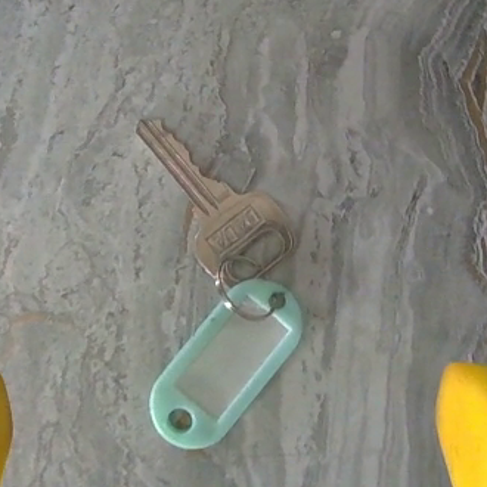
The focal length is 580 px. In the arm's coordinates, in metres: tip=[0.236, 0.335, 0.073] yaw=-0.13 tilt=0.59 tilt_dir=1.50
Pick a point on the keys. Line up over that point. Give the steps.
Keys: at (213, 219)
Spot straight below the gripper: (232, 347)
Error right in the picture: about -0.004 m
Error up in the picture: about 0.033 m
Picture right, in the arm's axes = (cos(yaw), sin(yaw)) = (cos(-0.13), sin(-0.13)) = (0.992, -0.130)
Picture up, in the arm's axes = (-sin(yaw), cos(yaw)) = (0.130, 0.992)
Move = error right * picture right + error up * picture up = -0.004 * (0.992, -0.130) + 0.033 * (0.130, 0.992) = (0.000, 0.033) m
New position = tip + move = (0.236, 0.335) + (0.000, 0.033) = (0.236, 0.368) m
Length of the move = sqrt(0.000^2 + 0.033^2) = 0.033 m
Lined up already (within 0.02 m)? 0.033 >= 0.02, so no
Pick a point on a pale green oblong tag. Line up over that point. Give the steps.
Pale green oblong tag: at (226, 374)
Spot straight below the gripper: (232, 347)
Error right in the picture: about -0.002 m
Error up in the picture: about -0.007 m
Picture right, in the arm's axes = (cos(yaw), sin(yaw)) = (cos(-0.13), sin(-0.13)) = (0.992, -0.130)
Picture up, in the arm's axes = (-sin(yaw), cos(yaw)) = (0.130, 0.992)
Move = error right * picture right + error up * picture up = -0.002 * (0.992, -0.130) + (-0.007) * (0.130, 0.992) = (-0.003, -0.007) m
New position = tip + move = (0.236, 0.335) + (-0.003, -0.007) = (0.233, 0.328) m
Length of the move = sqrt((-0.003)^2 + (-0.007)^2) = 0.008 m
Lined up already (within 0.02 m)? 0.008 < 0.02, so yes
